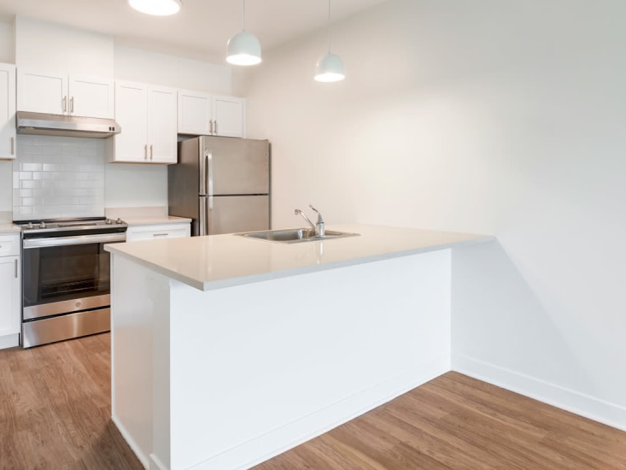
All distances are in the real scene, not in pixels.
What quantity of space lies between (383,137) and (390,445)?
2.17 meters

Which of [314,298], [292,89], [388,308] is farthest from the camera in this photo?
[292,89]

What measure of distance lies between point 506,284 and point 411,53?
171cm

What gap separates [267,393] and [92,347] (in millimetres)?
1985

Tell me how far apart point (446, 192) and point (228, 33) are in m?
2.41

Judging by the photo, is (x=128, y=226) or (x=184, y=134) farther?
(x=184, y=134)

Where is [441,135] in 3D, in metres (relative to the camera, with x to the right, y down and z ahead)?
(0.86, -0.67, 3.13)

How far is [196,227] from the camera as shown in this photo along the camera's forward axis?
420cm

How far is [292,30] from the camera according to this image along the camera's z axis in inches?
156

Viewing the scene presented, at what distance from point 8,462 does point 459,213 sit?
282cm

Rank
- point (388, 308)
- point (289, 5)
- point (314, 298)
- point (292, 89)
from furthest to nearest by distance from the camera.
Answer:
1. point (292, 89)
2. point (289, 5)
3. point (388, 308)
4. point (314, 298)

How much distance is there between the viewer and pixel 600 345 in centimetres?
255

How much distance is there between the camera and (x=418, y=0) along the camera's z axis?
127 inches

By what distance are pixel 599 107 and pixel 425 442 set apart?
193 cm

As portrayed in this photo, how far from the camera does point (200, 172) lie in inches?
161

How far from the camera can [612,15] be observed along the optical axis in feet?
7.92

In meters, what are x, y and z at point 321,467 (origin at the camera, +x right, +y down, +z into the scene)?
(0.03, 1.03, 2.01)

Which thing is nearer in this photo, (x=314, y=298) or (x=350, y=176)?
(x=314, y=298)

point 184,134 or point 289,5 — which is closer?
point 289,5

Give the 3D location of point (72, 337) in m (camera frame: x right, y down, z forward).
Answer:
(-1.94, 0.82, 3.53)

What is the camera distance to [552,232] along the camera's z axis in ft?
8.78

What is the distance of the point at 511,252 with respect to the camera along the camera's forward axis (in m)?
2.86

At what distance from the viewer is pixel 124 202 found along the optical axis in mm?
4381
